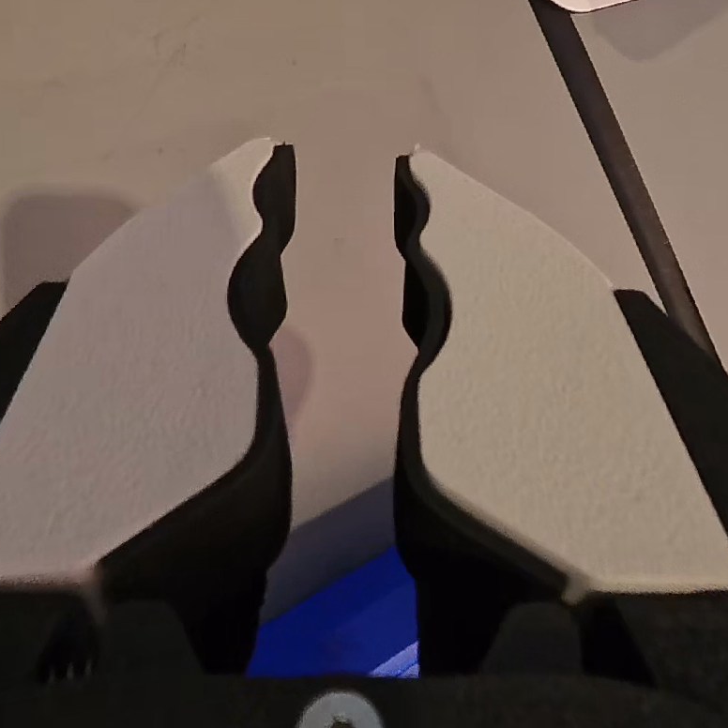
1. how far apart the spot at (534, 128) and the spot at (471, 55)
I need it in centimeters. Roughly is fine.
5 cm.
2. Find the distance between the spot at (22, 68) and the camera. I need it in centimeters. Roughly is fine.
26 cm.
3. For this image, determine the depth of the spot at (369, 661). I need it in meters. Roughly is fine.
0.22 m.
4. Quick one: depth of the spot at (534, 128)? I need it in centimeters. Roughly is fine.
37 cm.
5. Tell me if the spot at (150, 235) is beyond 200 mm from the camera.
No.
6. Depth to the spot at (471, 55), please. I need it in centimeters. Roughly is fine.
35 cm.
